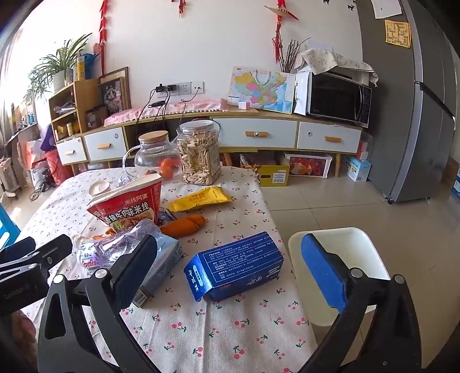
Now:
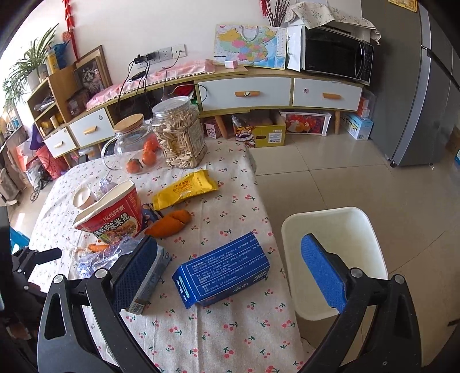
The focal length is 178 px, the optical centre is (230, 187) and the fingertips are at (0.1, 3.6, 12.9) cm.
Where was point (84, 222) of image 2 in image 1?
[103, 201]
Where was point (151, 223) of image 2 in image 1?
[166, 222]
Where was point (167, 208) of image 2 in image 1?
[183, 212]
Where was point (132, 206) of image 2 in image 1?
[155, 198]
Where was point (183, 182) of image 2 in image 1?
[199, 194]
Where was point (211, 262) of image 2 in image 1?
[228, 252]
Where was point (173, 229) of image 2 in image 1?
[187, 230]
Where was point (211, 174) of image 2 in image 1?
[225, 191]
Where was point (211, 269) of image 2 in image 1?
[227, 258]
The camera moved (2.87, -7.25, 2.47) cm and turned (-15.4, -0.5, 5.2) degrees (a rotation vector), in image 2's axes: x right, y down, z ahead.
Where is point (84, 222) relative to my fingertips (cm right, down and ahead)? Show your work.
Match in image 1: (103, 201)
Lens distortion: too large to triangulate
Estimated depth ≈ 19.4 cm
Right of the camera ≈ -21.7 cm
Down from the camera ≈ 5.2 cm
From the fingertips = (right, down, depth) − fingertips = (-21.7, 5.2, 19.4) − (0.1, 3.6, 12.9) = (-21.8, 1.6, 6.5) cm
Is that point where the fingertips would close? no
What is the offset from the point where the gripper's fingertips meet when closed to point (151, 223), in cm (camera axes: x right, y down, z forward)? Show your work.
Match in image 1: (166, 222)
Lens distortion: small
With the camera's turn undone = (166, 222) rotated by (15.4, 0.5, -5.2) degrees = (170, 179)
Disparity in y = 179 − 223 = -44 px
Pixels from centre = 179 − 187 = -8 px
Depth = (focal length × move down − pixels from centre × move ahead) / disparity = (178 × (-7.25) − (-8) × 2.47) / (-44) = (-1290.5 − (-19.76)) / (-44) = -1270.74 / (-44) = 28.9 cm
Right of the camera ≈ -14.0 cm
Down from the camera ≈ 6.3 cm
From the fingertips = (right, down, depth) − fingertips = (-14.0, 6.3, 28.9) − (0.1, 3.6, 12.9) = (-14.1, 2.7, 16.0) cm
Is that point where the fingertips would close? no
